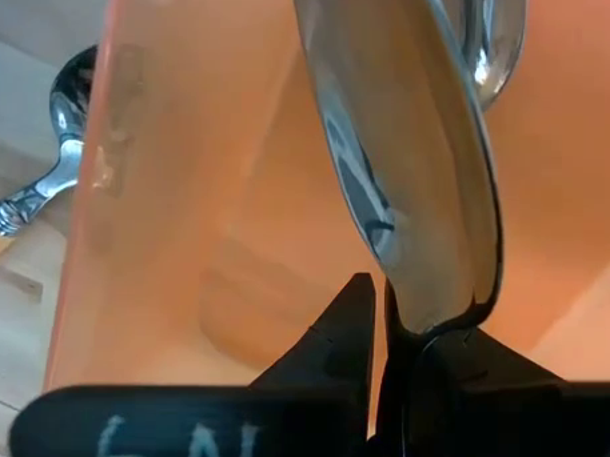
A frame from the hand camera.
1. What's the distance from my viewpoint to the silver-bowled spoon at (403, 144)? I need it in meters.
About 0.075 m
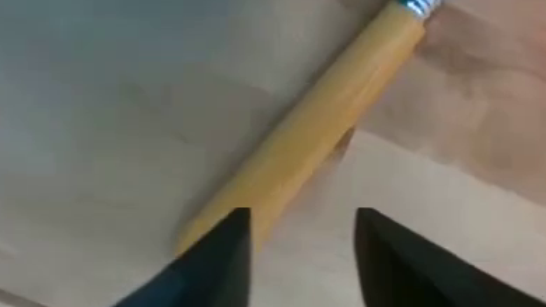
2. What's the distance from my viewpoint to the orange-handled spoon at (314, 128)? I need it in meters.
About 0.132 m
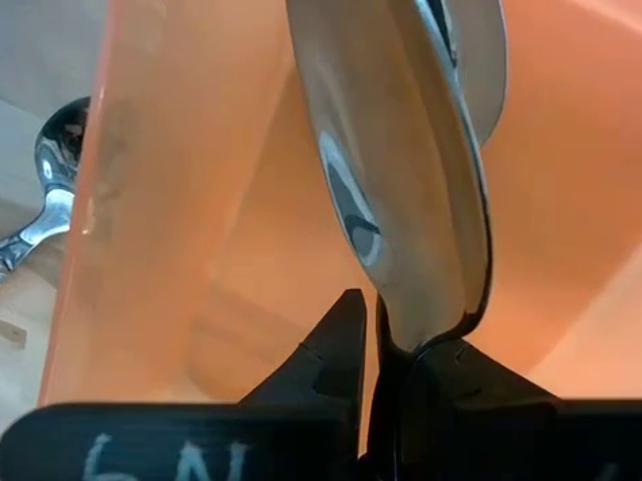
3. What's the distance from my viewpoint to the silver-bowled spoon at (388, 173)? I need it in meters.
About 0.079 m
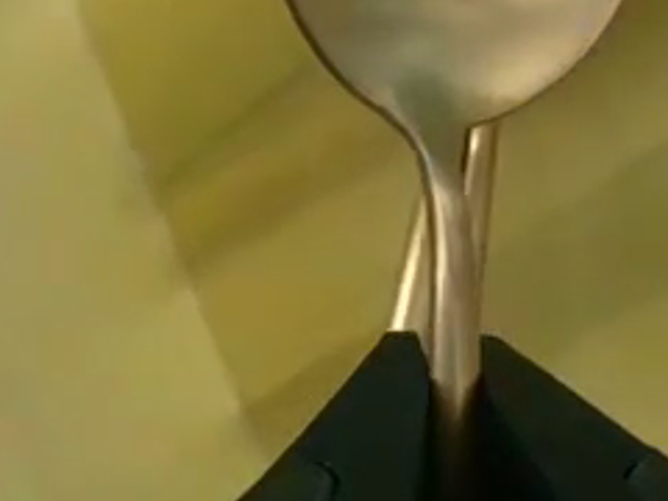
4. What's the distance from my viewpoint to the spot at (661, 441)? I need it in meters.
About 0.164 m
